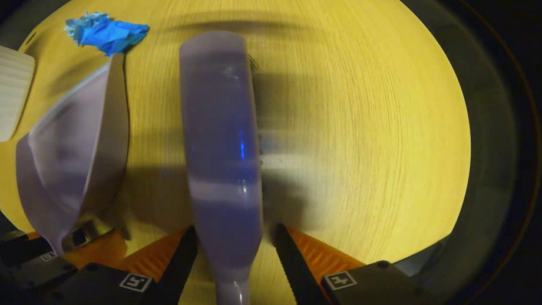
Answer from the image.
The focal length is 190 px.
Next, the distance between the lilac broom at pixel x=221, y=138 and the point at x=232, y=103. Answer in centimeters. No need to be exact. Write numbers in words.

Two centimetres.

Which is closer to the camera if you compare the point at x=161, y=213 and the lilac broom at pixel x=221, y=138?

The lilac broom at pixel x=221, y=138.

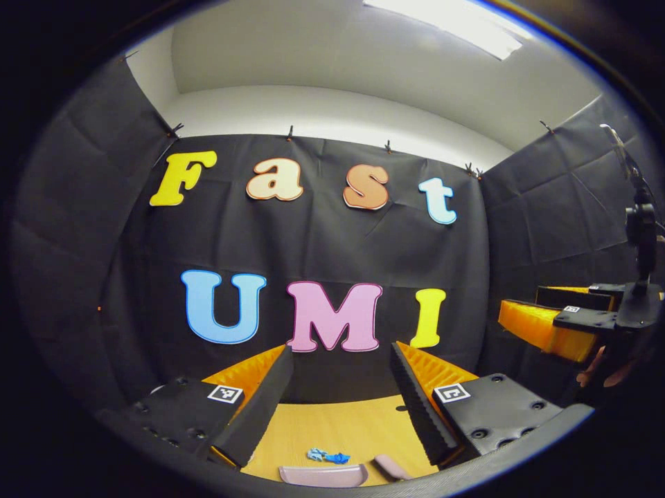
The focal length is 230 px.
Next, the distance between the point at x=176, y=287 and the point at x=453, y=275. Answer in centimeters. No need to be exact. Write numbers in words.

Ninety-nine centimetres.

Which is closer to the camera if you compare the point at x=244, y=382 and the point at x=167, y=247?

The point at x=244, y=382.

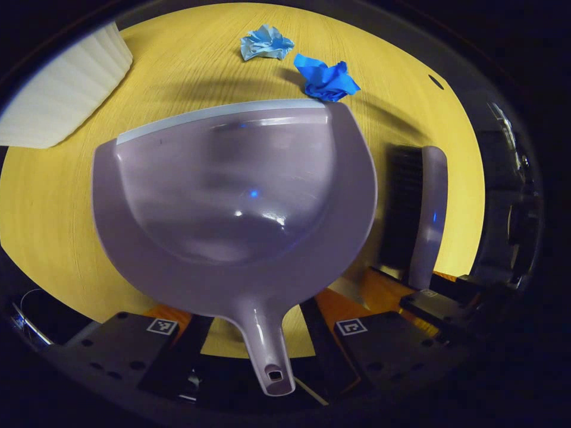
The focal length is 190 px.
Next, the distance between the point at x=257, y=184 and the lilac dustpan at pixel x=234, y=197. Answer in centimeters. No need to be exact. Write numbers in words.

Two centimetres.

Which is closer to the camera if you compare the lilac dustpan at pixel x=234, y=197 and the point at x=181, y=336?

The point at x=181, y=336.

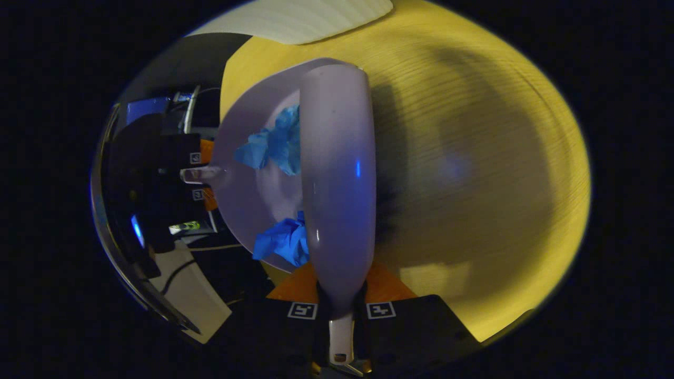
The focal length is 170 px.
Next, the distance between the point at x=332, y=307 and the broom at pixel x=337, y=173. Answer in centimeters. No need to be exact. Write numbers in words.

Ten centimetres.

